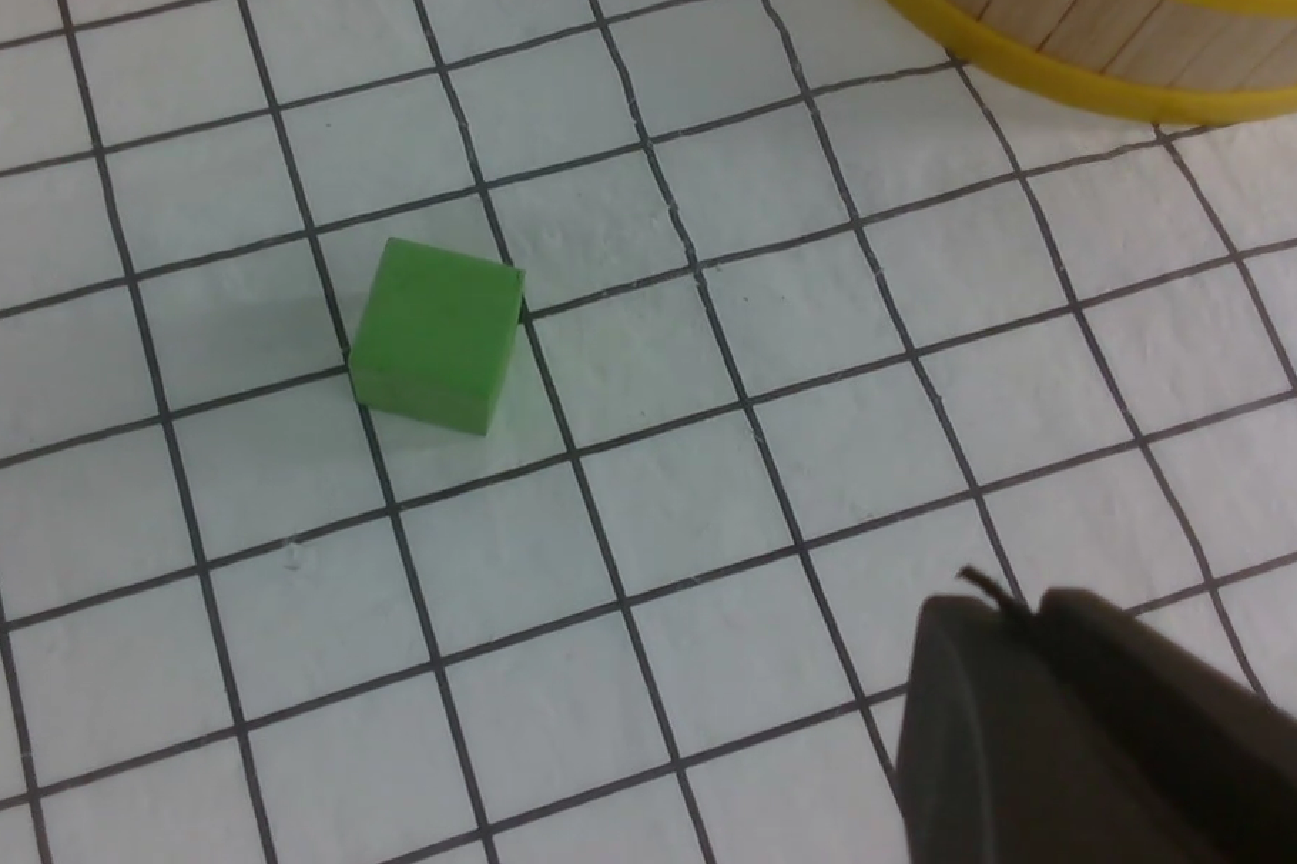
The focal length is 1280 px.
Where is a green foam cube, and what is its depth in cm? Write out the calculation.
Location: (439, 324)
Edges: (414, 417), (455, 253)
Apparent size = √((455 - 414)² + (417 - 253)²) = 169 px
Real size ≈ 4.4 cm
Distance = focal length × real size / apparent size = 1280 × 4.4 / 169 = 33.3 cm
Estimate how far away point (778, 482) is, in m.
0.335
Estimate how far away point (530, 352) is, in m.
0.344
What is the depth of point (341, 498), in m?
0.325
